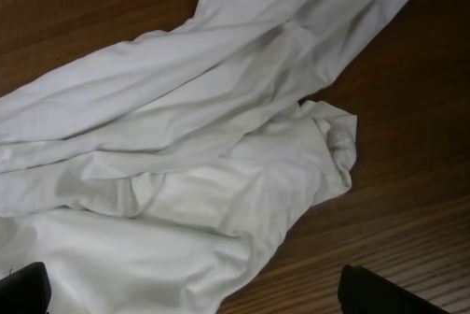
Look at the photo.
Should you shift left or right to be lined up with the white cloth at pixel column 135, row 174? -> To reach the white cloth at pixel column 135, row 174, the hand has to go left.
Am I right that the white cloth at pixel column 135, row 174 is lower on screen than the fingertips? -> No.
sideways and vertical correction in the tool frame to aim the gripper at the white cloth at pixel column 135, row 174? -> Aligning the claw with the white cloth at pixel column 135, row 174 in the gripper's frame takes 2.3 in to the left and 1.7 in down.
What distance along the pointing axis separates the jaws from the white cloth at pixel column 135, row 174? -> The gripper's remaining advance to be level with the white cloth at pixel column 135, row 174 is 6.5 in.
